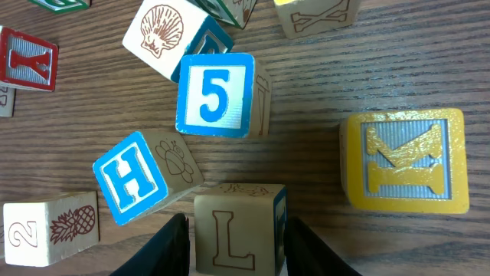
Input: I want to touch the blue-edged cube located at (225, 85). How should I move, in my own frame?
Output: It's 6 mm to the left, 51 mm up and 16 mm forward.
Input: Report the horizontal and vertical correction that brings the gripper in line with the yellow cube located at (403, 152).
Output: About 47 mm to the right and 37 mm up.
